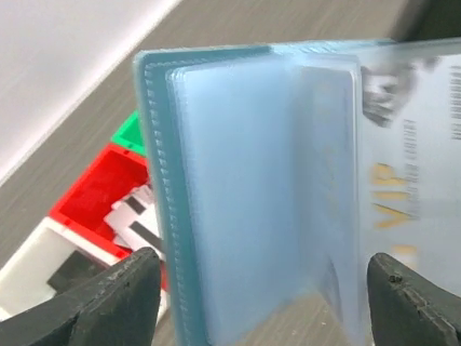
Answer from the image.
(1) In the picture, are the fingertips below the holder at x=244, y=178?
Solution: Yes.
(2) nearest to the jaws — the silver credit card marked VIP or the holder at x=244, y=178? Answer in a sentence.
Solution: Closest is the holder.
